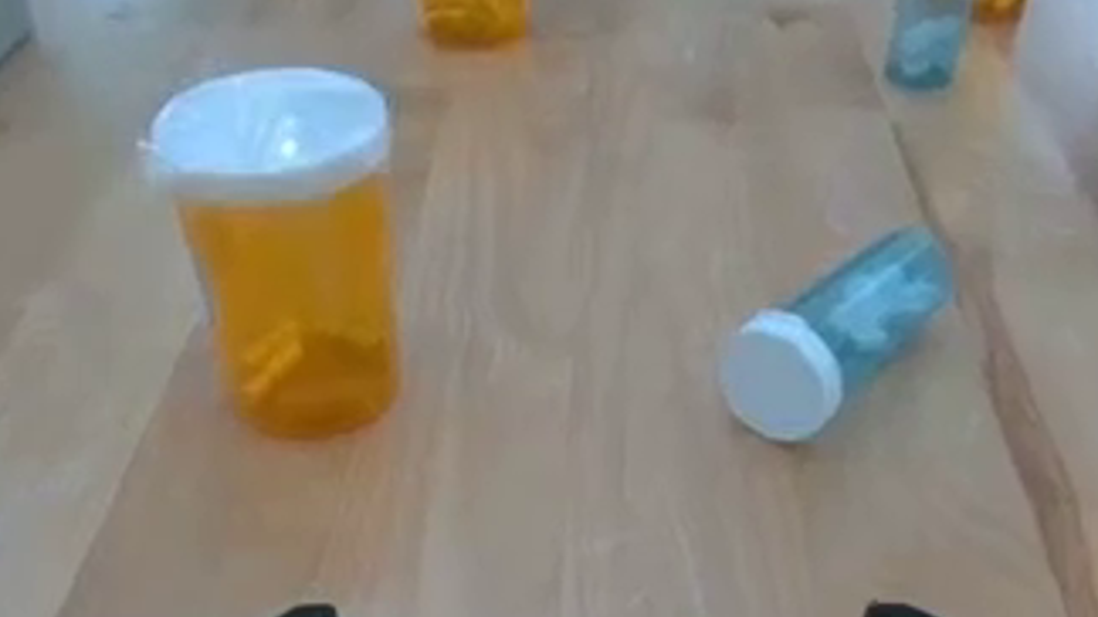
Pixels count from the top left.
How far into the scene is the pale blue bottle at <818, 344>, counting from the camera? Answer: 220 millimeters
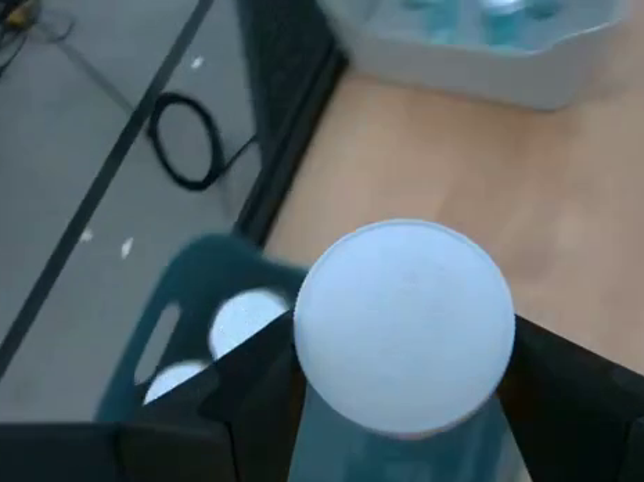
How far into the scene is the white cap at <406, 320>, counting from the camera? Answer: 88 millimeters
